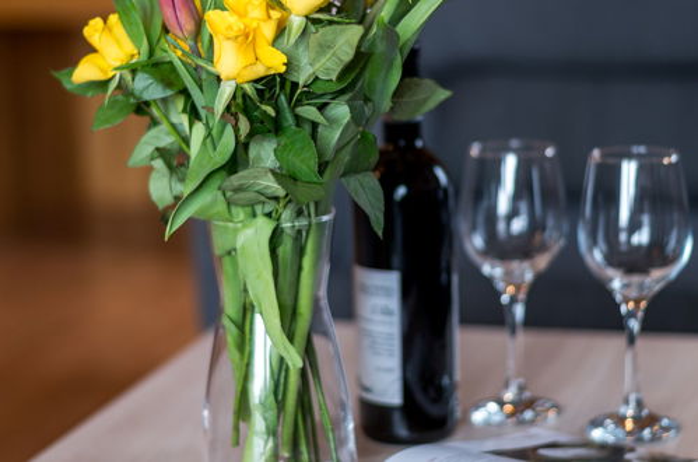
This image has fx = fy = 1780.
<question>Guess how far the green leaf @ x=263, y=282 is from the lens. Use a full sentence.</question>
<answer>The estimated depth of the green leaf @ x=263, y=282 from the camera is 1.16 meters.</answer>
<question>Please report the distance between the lens and the bottle label. Use a full sentence.</question>
<answer>Measured from the camera, the bottle label is 1.32 meters away.</answer>
<question>Distance from the green leaf @ x=263, y=282 to pixel x=136, y=60? Use a full sentence.</question>
<answer>The Euclidean distance from pixel x=136, y=60 to the green leaf @ x=263, y=282 measures 0.16 meters.</answer>
<question>distance camera the green stem @ x=301, y=331
Use a full sentence.</question>
<answer>From the lens, the green stem @ x=301, y=331 is about 1.19 meters away.</answer>
<question>Camera distance of the wine glass stem @ x=632, y=357? Use a full sentence.</question>
<answer>The camera sees the wine glass stem @ x=632, y=357 at a depth of 1.36 meters.</answer>
<question>Depth comparison between the wine bottle and pixel x=136, y=60: which is farther? Use a full sentence.</question>
<answer>Of the wine bottle and pixel x=136, y=60, the more remote from the camera is the wine bottle.</answer>
<question>From the camera, how far is pixel x=260, y=146? Use a full sentence.</question>
<answer>Pixel x=260, y=146 appears at a camera distance of 1.14 meters.</answer>
<question>Say whether pixel x=181, y=157 is located less than 2 meters from the camera that shot this. Answer yes or no.</question>
<answer>yes</answer>
